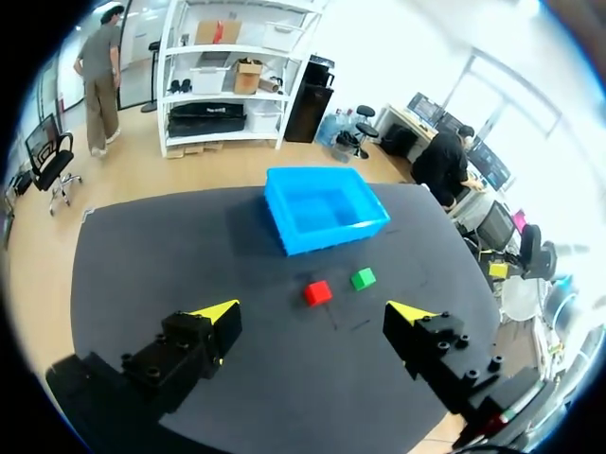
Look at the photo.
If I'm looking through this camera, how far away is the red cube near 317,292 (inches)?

Maybe 11.8 inches.

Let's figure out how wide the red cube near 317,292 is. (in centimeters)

About 4.1 centimeters across.

